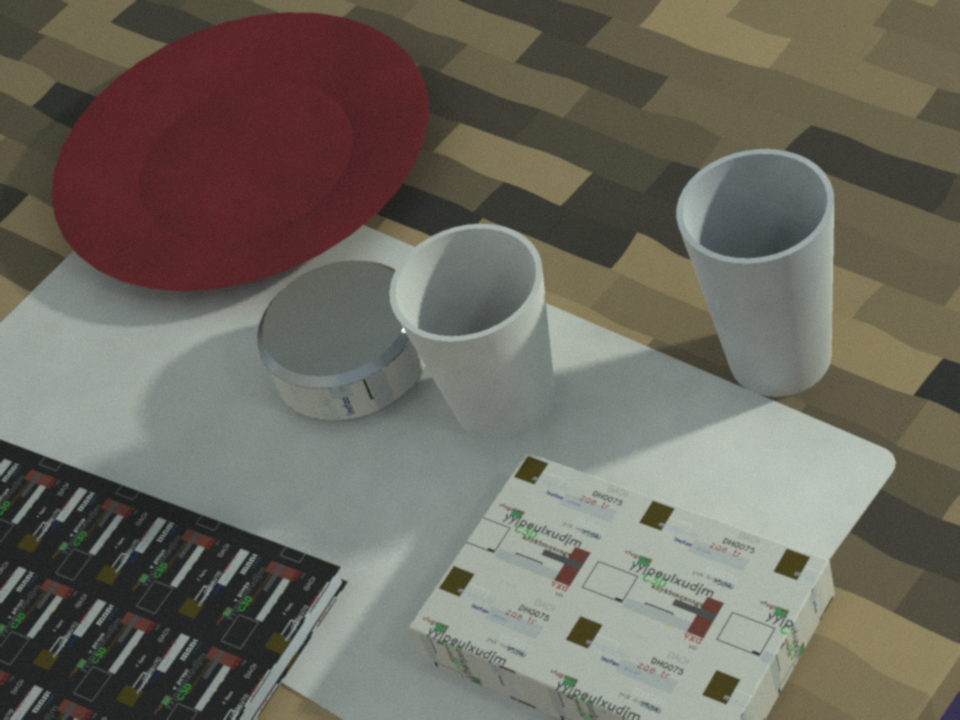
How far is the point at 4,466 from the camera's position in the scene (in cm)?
104.6

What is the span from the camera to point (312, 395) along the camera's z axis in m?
1.016

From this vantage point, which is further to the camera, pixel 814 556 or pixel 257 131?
pixel 257 131

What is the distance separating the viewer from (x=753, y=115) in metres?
1.111

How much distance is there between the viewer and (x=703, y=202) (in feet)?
3.106

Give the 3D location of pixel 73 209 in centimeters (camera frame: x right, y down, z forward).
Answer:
(-23.1, -8.5, 116.0)

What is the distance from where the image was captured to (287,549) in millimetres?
971

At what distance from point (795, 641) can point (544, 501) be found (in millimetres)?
134

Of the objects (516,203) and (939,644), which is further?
(516,203)

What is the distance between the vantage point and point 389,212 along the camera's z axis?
1.125 metres

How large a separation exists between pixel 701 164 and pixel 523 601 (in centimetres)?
30.2

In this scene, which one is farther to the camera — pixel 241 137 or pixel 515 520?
pixel 241 137

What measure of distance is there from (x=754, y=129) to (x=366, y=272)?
228 millimetres

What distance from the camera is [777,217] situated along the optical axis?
3.163 feet

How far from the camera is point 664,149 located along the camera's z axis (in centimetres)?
111.0

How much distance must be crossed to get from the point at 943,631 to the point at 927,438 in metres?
0.105

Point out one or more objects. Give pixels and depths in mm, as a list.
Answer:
- box (620, 604): 892 mm
- cup (772, 291): 915 mm

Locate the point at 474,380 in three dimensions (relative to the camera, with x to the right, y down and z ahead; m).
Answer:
(-0.003, 0.010, 0.958)
